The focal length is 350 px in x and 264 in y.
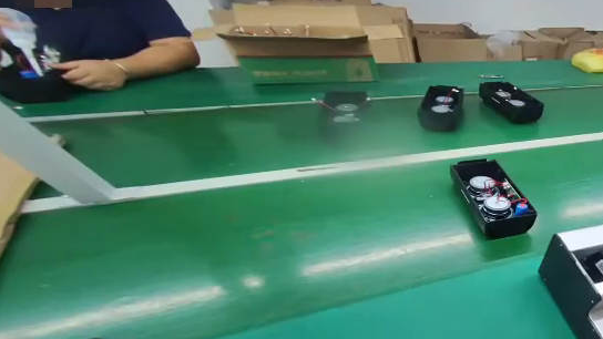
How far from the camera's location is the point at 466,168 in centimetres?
64.9

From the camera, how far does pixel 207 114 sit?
49.22 inches

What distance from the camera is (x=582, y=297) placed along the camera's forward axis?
0.983 ft

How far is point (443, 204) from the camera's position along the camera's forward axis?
67.0cm

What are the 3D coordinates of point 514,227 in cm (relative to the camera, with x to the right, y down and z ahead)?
(30.8, 11.5, 52.7)

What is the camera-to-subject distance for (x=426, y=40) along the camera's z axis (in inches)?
111.16

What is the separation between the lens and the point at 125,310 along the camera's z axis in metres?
0.675

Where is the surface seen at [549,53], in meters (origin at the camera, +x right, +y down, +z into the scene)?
(1.701, -1.305, 2.508)

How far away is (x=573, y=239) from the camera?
1.089ft

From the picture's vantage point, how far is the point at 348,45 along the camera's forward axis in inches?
48.70

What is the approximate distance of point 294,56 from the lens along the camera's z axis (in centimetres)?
128.9

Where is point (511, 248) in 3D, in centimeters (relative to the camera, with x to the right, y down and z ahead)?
(30.7, 16.8, 53.0)
